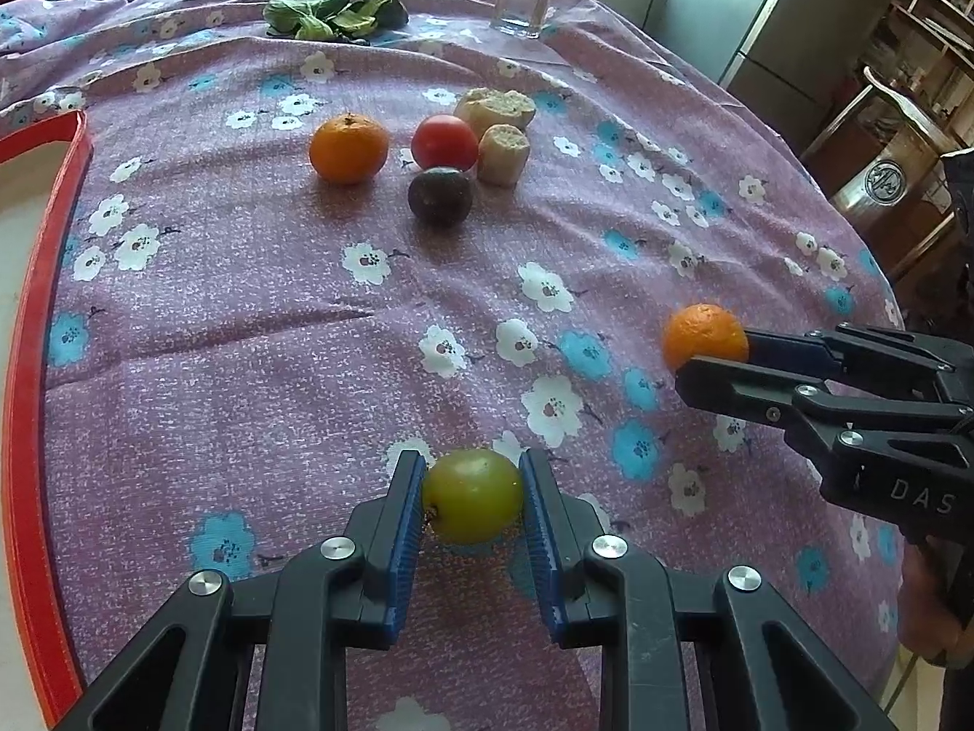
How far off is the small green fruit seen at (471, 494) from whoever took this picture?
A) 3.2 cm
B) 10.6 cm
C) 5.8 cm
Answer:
B)
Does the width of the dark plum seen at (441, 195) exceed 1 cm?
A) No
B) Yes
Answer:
B)
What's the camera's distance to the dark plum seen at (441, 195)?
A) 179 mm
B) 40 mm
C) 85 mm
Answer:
A)
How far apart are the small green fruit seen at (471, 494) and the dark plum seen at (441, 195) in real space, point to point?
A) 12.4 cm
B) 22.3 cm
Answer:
A)
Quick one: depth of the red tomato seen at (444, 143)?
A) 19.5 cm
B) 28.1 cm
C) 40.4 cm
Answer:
A)
